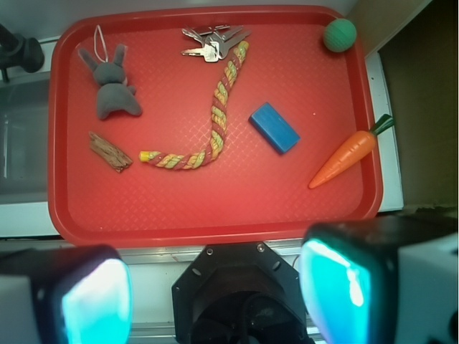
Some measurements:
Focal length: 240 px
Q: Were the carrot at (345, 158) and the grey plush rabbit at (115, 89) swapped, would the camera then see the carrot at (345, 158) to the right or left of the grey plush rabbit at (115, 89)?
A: left
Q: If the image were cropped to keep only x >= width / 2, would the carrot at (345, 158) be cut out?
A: no
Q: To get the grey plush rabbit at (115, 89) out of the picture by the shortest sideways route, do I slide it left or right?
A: left
